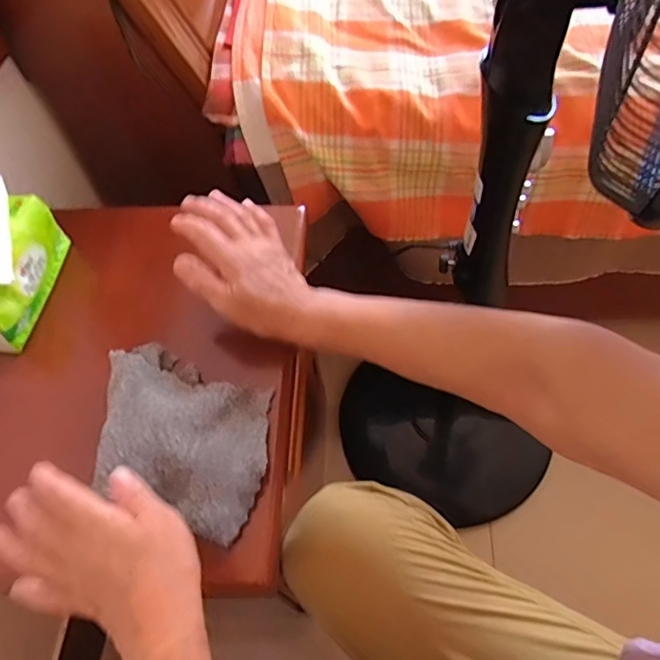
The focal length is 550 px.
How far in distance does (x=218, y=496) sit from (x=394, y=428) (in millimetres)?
700

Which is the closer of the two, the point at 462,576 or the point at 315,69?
the point at 462,576

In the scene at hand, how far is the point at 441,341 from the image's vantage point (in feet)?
1.308

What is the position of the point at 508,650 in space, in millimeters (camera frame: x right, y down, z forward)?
(148, 265, 451)

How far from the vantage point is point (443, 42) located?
71.6 centimetres

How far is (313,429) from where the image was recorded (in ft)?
3.096

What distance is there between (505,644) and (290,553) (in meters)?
0.194

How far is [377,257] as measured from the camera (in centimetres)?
83.7

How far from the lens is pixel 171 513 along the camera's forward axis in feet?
1.207

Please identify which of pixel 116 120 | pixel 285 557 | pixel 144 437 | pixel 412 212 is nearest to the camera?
pixel 144 437

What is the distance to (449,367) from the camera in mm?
402

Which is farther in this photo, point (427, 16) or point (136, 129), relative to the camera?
point (136, 129)

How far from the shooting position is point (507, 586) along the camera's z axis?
48.8 cm

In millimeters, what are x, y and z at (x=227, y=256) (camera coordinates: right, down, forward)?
(-87, -63, 476)

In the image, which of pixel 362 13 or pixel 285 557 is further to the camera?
pixel 362 13

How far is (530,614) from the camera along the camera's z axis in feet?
1.535

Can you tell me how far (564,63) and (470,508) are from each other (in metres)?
0.736

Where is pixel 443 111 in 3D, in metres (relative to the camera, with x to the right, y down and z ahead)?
(0.137, -0.265, 0.658)

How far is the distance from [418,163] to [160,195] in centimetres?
52.5

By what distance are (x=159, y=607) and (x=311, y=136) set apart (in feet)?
1.715

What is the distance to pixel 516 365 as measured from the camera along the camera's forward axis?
0.369 meters

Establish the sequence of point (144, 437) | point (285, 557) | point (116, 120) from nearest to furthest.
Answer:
1. point (144, 437)
2. point (285, 557)
3. point (116, 120)

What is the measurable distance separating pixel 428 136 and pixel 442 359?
0.371m
